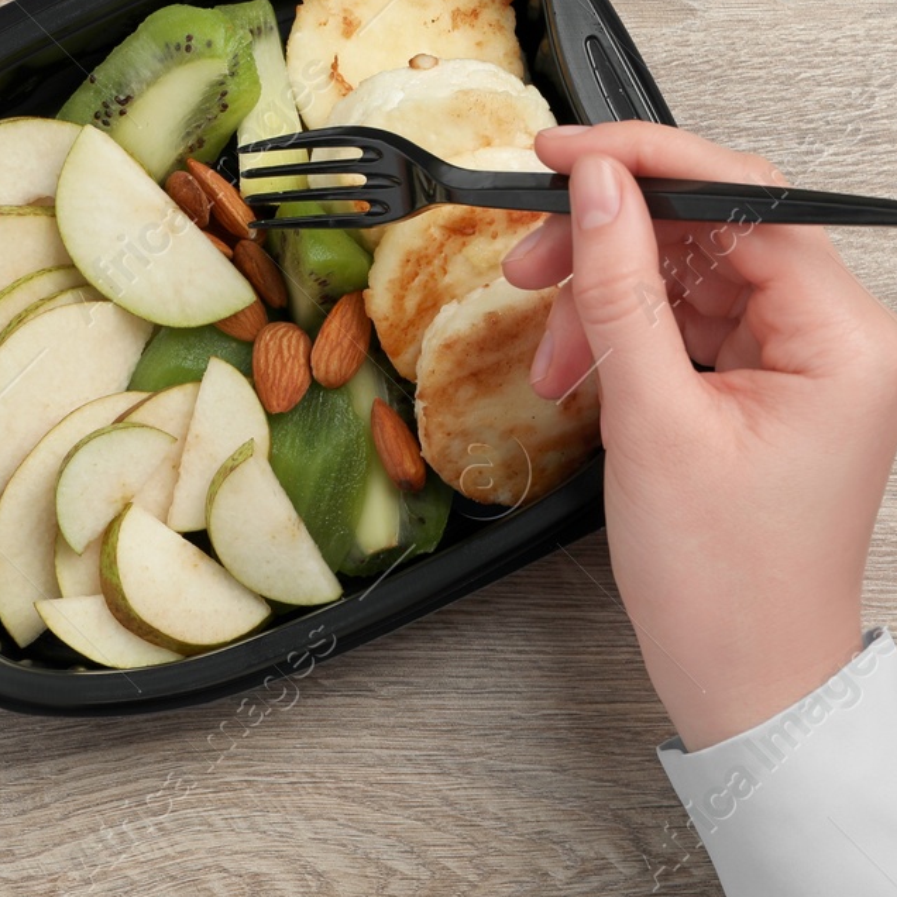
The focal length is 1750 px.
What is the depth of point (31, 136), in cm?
40.9
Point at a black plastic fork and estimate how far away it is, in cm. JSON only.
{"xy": [532, 191], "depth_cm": 36.4}
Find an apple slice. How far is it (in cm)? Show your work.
Position in the image: (33, 529)
Opposite edges: (6, 633), (78, 408)
Apparent size = √((78 − 6)² + (633 − 408)²) = 236 px
True size ≈ 5.5 cm
Distance from the camera = focal length × true size / apparent size = 1750 × 5.5 / 236 = 40.8 cm
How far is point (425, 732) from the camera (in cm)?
43.4
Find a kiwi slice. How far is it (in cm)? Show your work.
Position in the image: (171, 86)
Opposite edges: (65, 120), (250, 44)
Apparent size = √((250 − 65)² + (120 − 44)²) = 200 px
True size ≈ 4.7 cm
Distance from the camera = focal length × true size / apparent size = 1750 × 4.7 / 200 = 41.1 cm
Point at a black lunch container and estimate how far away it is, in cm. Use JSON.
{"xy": [38, 82], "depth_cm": 41.5}
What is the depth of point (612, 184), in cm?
35.4
